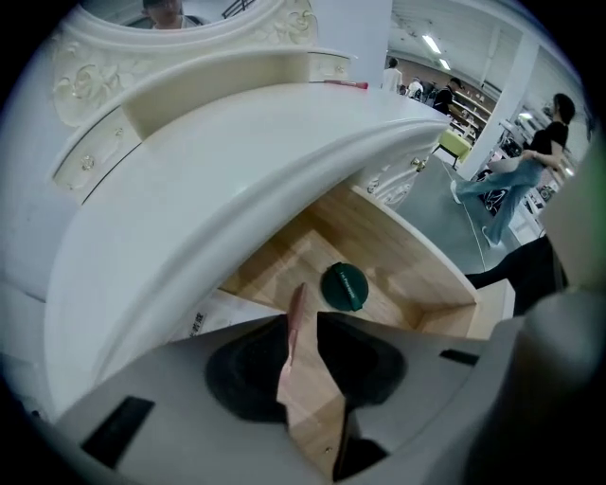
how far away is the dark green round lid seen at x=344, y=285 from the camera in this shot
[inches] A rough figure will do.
6 inches
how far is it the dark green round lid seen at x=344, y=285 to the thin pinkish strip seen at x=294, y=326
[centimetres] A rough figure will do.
7 centimetres
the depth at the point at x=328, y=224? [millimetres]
195 millimetres
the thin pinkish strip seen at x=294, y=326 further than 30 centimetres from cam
nope
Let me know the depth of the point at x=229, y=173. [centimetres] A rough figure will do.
5 centimetres
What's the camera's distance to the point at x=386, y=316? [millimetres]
141 millimetres
